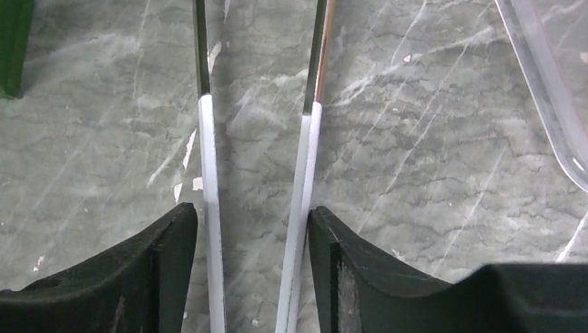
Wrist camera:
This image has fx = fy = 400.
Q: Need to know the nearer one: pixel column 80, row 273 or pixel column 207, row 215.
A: pixel column 80, row 273
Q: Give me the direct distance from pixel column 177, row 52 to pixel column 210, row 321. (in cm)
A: 11.6
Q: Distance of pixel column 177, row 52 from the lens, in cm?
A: 17.2
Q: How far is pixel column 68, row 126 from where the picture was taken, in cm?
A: 16.4
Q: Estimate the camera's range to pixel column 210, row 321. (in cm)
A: 15.5
